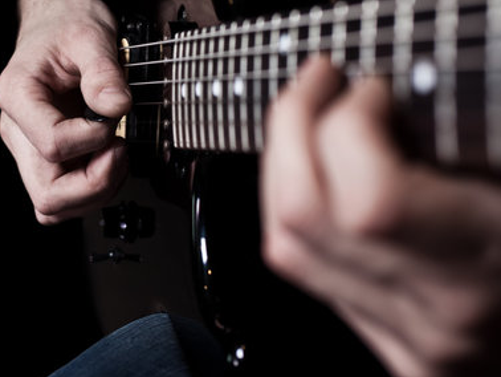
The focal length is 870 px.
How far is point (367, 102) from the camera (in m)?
0.270
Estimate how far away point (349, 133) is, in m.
0.265
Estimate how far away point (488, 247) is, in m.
0.259
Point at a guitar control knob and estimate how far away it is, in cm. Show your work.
Position in the image: (127, 222)
Edges: (101, 222), (154, 222)
Size in the image = 154 - 101 = 53 px
Actual size ≈ 3.2 cm
Depth = focal length * actual size / size in the image = 870 * 3.2 / 53 = 52.5 cm
